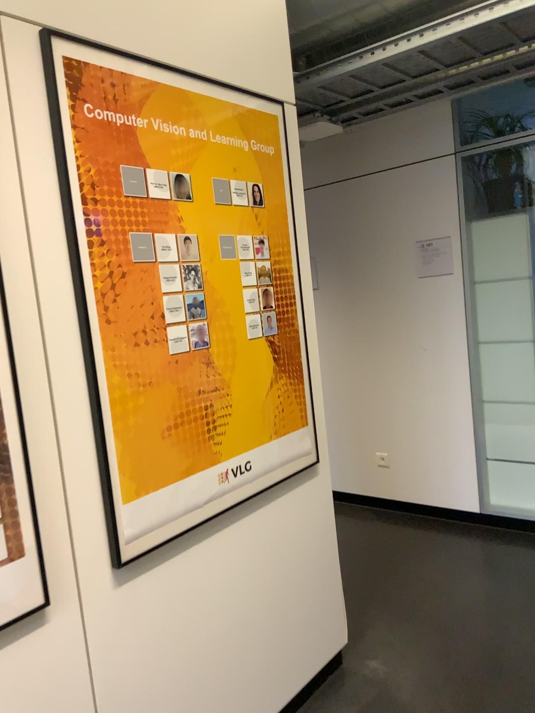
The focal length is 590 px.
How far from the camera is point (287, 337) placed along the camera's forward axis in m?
2.05

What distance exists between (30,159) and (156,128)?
0.39 meters

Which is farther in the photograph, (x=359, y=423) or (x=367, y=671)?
(x=359, y=423)

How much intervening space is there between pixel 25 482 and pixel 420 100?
2.59 m

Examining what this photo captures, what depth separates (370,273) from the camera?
3721mm

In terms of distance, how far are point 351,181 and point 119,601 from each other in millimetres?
2922

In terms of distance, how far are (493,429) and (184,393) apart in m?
2.44

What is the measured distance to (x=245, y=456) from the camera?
1870 mm

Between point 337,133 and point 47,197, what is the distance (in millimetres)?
2536

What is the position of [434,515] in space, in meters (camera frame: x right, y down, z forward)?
(1.05, 1.04, 3.68)

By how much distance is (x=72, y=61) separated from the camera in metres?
1.41

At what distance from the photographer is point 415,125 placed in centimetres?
343

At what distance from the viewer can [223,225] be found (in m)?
1.82

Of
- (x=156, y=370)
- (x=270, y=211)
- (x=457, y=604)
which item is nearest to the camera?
(x=156, y=370)

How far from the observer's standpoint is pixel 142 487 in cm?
155

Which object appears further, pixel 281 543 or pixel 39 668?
pixel 281 543

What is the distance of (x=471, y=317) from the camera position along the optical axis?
3.44m

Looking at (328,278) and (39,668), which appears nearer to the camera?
(39,668)

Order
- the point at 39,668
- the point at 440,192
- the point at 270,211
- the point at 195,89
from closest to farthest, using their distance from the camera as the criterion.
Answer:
the point at 39,668 → the point at 195,89 → the point at 270,211 → the point at 440,192

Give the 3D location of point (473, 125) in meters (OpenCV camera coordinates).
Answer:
(1.24, -1.33, 3.53)

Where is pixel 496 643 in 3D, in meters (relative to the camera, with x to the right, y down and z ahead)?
(0.92, 1.19, 2.38)

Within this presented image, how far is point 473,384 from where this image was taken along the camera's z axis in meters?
3.48

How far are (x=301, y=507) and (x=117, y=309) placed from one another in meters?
1.06
